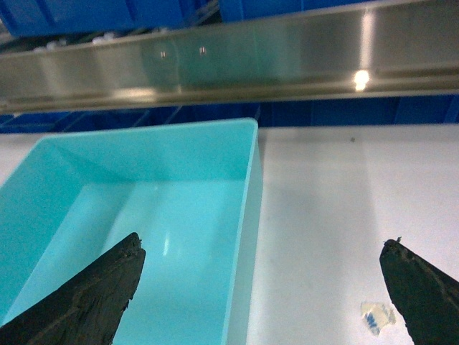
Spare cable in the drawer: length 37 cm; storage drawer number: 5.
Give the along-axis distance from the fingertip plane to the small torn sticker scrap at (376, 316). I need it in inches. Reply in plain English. That'd be 3.6 inches.
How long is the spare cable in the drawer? The spare cable is 37 cm long.
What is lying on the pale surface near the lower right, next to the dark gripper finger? It is a small, irregular pale scrap with a darker patch in the middle.
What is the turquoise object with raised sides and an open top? A plastic bin or tray
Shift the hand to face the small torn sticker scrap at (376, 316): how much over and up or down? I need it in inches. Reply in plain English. 4.8 inches to the right and 7.0 inches down.
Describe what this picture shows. A wrist or gripper camera looks past two dark gripper fingers at an open turquoise container on a pale surface, with a shiny metal bar running across the background.
